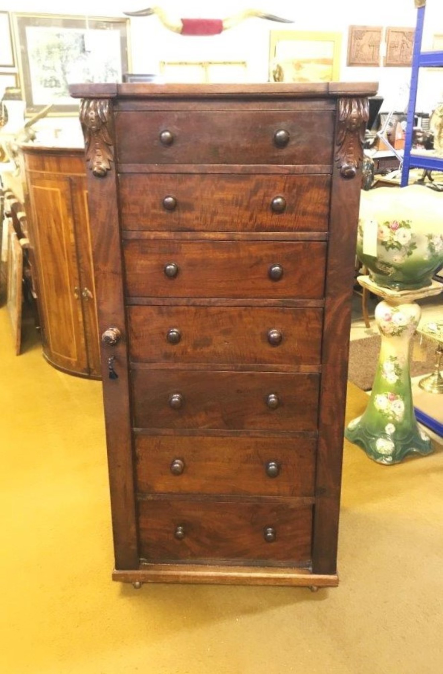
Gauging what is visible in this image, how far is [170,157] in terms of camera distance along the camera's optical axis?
138 cm

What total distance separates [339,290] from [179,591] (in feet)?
3.30

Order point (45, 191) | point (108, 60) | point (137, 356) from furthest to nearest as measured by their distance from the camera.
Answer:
point (108, 60) > point (45, 191) > point (137, 356)

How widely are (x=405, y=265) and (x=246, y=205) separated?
3.18 ft

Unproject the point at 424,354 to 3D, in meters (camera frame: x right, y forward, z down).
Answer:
(1.15, 3.37, 0.10)

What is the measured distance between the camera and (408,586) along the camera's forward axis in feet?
5.86

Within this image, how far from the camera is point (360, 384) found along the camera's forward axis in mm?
2988

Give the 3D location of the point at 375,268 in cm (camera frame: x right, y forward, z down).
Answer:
(58, 224, -26)

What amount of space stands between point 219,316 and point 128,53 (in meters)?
3.40

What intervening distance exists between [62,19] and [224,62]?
9.40ft

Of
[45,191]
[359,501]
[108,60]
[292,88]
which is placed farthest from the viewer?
[108,60]

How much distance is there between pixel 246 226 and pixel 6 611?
50.3 inches

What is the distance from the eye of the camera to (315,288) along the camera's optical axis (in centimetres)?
148

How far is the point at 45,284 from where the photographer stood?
3.05 metres

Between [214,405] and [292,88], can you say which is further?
[214,405]

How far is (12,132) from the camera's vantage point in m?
3.88

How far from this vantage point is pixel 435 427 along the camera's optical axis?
8.63ft

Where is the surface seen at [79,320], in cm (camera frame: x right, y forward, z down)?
(-72, 299, -8)

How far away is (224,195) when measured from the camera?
4.61ft

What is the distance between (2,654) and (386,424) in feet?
5.16

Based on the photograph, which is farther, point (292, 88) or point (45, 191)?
point (45, 191)

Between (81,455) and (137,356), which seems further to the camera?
(81,455)

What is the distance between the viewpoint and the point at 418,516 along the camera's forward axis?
209 centimetres
